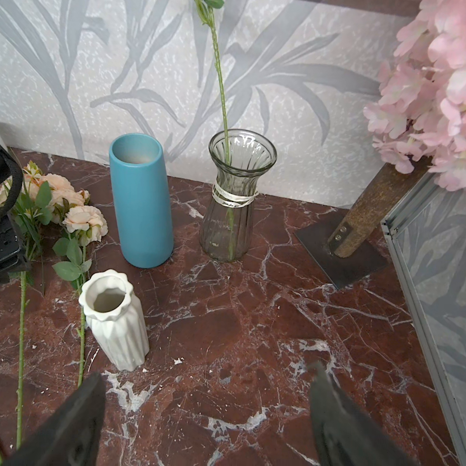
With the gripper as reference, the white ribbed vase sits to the left.
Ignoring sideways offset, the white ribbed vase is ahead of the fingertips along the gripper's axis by 0.144 metres.
